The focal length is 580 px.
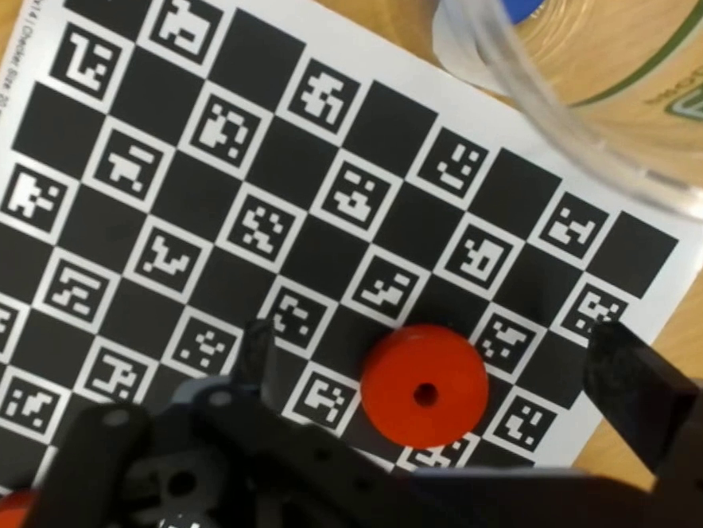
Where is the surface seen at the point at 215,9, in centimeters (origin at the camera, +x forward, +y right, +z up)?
(14.9, -3.5, 6.6)

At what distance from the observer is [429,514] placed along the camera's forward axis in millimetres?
77

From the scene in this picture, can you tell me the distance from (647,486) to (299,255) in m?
0.16

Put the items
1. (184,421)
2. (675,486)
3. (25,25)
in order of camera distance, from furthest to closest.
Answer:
(25,25) → (184,421) → (675,486)

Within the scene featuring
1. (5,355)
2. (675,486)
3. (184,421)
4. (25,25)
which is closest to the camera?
(675,486)

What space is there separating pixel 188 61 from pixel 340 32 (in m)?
0.04

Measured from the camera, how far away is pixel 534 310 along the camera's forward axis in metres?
0.18

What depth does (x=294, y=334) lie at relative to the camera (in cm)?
17.2

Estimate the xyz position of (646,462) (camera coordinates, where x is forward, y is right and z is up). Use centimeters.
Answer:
(13.6, 6.7, -4.5)

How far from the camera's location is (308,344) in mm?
173

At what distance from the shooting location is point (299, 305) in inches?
6.70

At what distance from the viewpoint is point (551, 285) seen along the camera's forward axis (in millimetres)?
174

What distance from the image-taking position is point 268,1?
0.15 metres

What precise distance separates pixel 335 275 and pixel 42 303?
0.09 meters

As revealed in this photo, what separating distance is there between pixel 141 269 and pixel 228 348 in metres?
0.03

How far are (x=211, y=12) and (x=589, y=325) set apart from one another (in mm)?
139

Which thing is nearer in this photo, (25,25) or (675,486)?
(675,486)

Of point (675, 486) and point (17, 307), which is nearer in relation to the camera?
point (675, 486)

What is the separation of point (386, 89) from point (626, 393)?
0.317ft

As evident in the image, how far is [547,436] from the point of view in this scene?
0.613ft

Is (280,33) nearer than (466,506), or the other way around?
(466,506)

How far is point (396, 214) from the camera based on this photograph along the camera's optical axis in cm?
16.6

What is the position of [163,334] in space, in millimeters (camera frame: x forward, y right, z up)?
(169, -55, -21)
